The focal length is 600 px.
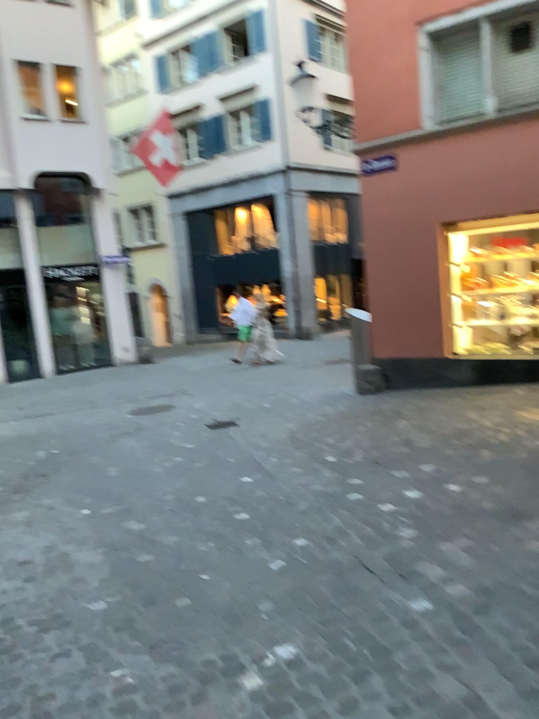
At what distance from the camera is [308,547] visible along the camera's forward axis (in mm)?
3584

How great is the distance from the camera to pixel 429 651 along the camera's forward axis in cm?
237

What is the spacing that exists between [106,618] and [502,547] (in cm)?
212

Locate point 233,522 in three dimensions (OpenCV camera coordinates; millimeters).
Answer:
(-244, 1182, 4125)

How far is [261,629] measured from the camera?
268 centimetres

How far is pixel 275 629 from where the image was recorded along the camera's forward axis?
267cm

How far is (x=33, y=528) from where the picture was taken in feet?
14.3

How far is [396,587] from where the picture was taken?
9.73 ft

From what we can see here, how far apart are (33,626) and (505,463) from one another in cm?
360

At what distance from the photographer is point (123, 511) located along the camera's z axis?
4.55 meters

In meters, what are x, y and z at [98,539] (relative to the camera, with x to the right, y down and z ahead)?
(-1.14, 1.26, 4.01)

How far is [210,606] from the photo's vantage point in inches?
116

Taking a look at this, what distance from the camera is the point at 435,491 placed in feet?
14.2

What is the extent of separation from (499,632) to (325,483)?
2.41m

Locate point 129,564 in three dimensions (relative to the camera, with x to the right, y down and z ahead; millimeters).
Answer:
(-829, 1268, 3549)
